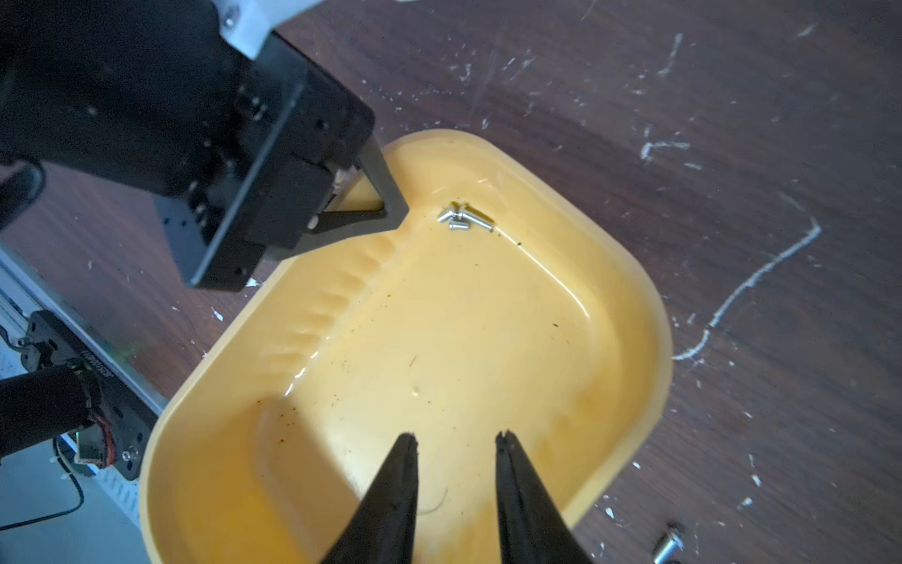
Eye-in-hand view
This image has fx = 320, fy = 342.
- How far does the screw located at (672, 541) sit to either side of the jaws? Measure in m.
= right 0.131
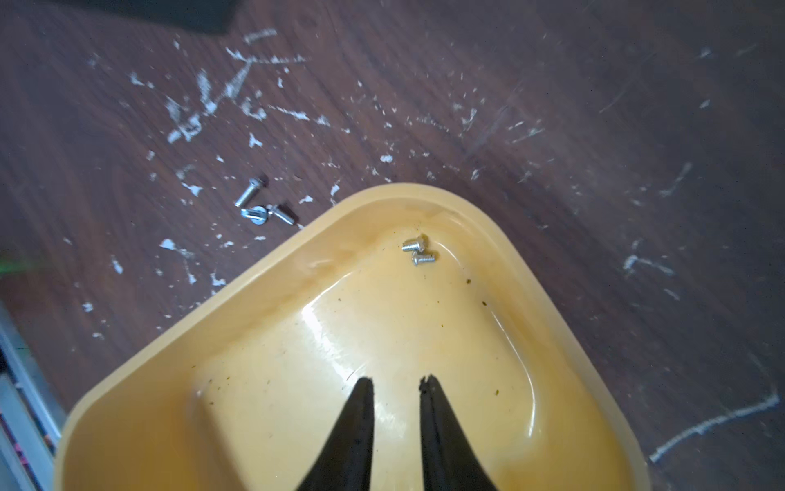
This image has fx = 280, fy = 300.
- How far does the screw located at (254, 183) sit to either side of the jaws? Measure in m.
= left 0.093
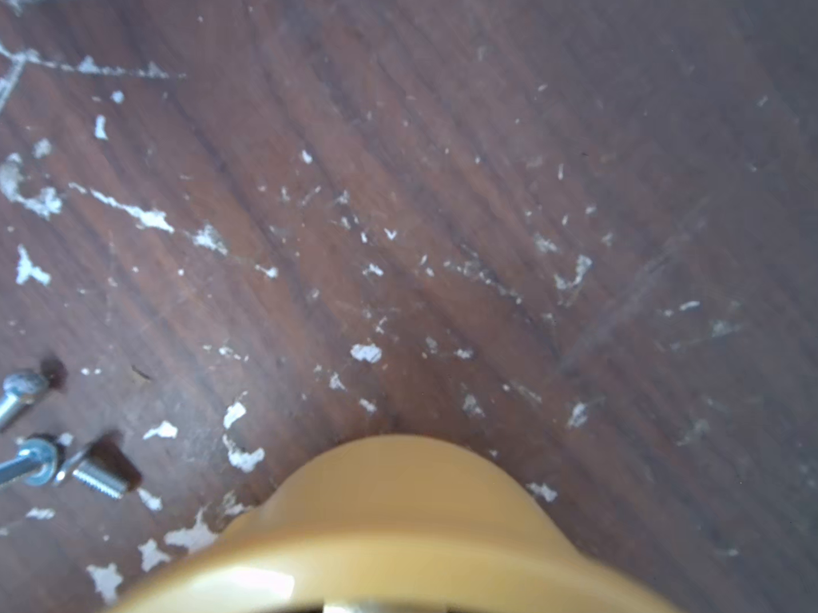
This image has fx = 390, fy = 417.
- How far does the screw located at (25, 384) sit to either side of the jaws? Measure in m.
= left 0.094
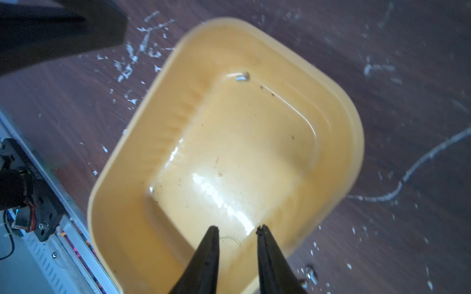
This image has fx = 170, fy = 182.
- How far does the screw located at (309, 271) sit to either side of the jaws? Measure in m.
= right 0.075
